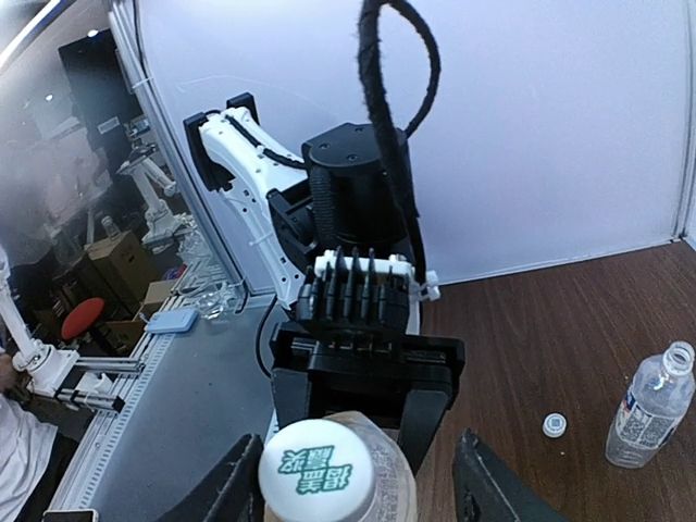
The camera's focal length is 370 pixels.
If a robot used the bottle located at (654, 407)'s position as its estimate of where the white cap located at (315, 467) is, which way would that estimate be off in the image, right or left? right
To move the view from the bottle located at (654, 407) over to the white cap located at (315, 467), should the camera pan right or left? left
